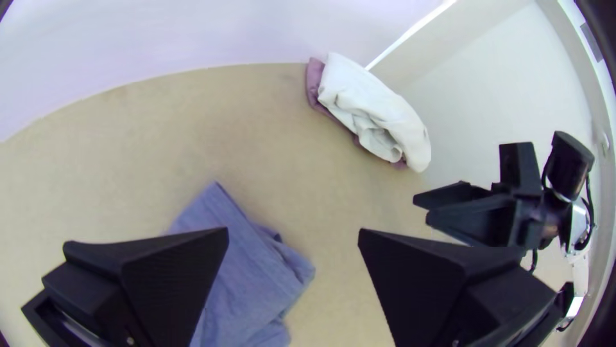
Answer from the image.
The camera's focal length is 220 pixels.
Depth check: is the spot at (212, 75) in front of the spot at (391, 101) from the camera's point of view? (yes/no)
Yes
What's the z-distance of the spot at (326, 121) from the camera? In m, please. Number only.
0.404
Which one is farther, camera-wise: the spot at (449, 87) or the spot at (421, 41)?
spot at (449, 87)
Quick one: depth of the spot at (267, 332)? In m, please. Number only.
0.214
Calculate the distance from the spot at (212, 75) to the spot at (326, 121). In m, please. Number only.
0.220
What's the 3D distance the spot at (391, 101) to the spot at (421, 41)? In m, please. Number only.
0.656
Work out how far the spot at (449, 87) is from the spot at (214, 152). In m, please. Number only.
1.724
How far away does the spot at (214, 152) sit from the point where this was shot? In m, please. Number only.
0.276
